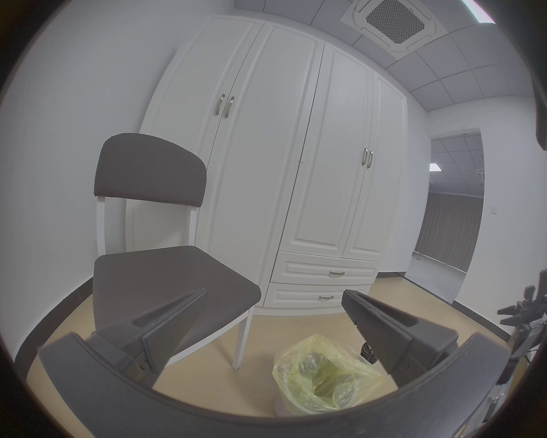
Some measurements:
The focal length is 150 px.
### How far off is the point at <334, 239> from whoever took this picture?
About 780 mm

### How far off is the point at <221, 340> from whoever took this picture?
About 557 mm

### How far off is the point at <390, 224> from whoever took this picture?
About 857 mm

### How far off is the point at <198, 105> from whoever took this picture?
About 521 mm

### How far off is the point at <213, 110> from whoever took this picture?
About 540 mm

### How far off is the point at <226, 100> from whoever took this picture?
About 539 mm

